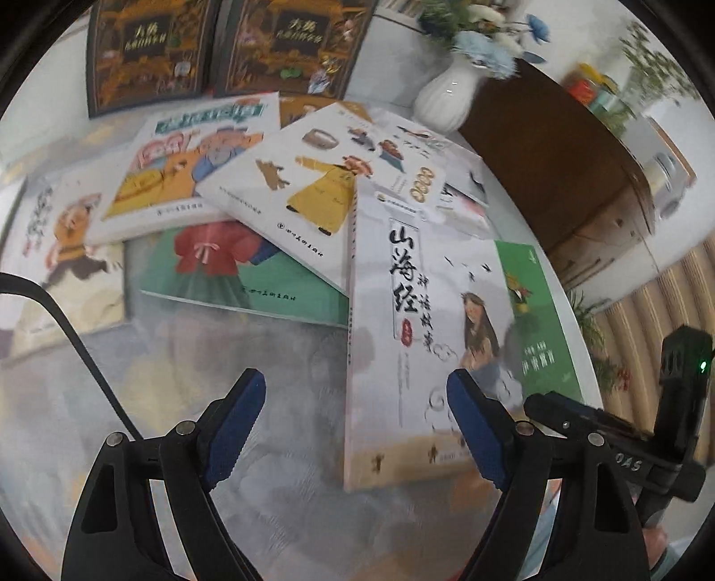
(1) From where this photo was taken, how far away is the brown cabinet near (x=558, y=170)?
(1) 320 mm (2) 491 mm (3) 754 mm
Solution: (1) 320 mm
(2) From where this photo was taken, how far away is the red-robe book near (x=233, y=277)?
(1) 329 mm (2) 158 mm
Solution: (2) 158 mm
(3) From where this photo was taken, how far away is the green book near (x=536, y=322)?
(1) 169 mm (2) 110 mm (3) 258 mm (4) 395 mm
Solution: (3) 258 mm
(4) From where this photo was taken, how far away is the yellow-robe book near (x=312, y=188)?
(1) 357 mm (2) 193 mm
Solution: (2) 193 mm
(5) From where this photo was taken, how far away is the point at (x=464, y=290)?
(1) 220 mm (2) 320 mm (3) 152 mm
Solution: (1) 220 mm
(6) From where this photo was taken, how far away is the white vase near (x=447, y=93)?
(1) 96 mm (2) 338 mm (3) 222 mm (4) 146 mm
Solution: (2) 338 mm
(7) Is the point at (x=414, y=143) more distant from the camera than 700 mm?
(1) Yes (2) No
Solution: (2) No
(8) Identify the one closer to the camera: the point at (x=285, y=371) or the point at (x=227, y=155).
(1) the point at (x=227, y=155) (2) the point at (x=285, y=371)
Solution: (2) the point at (x=285, y=371)
